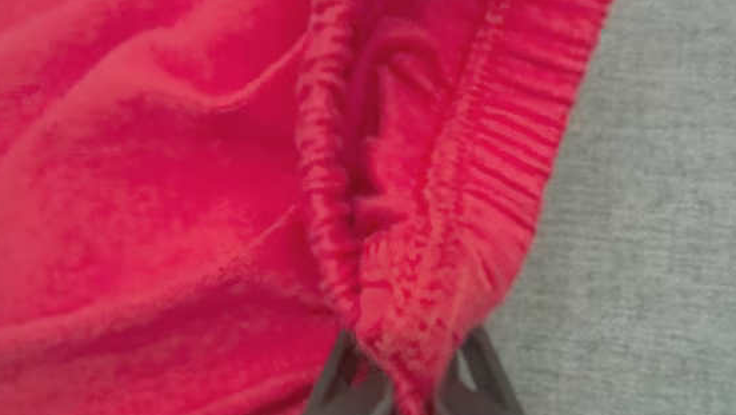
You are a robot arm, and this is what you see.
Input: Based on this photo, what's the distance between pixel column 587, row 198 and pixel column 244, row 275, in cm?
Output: roughly 6.6 centimetres
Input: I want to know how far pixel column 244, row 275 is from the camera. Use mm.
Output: roughly 111 millimetres
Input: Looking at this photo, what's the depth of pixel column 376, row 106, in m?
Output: roughly 0.108 metres
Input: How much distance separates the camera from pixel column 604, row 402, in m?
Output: roughly 0.110 metres
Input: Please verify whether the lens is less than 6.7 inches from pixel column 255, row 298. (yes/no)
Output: yes
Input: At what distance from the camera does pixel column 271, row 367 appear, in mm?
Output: roughly 115 millimetres
